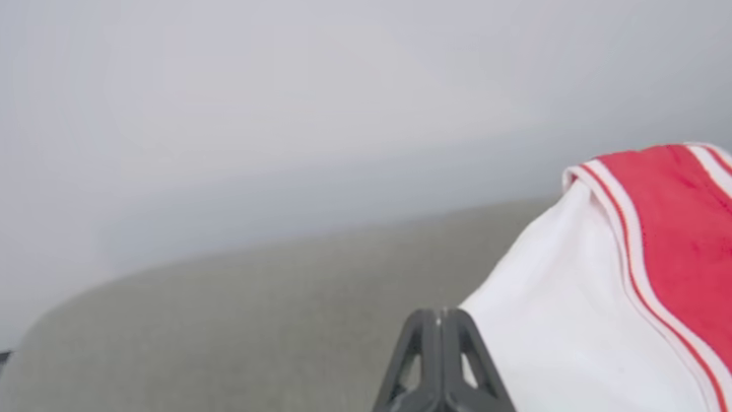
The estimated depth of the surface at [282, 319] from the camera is 0.362 m.
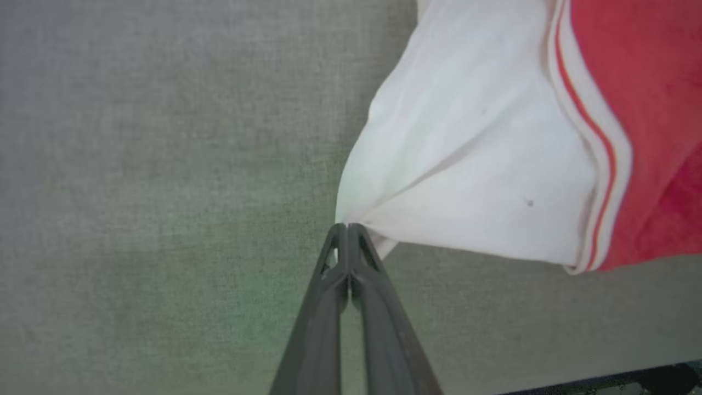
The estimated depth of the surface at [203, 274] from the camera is 0.129 m.
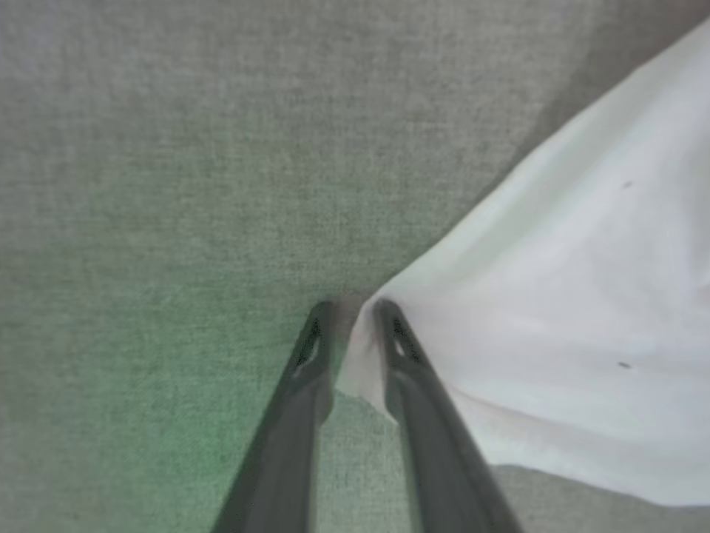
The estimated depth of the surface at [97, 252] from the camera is 0.088 m.
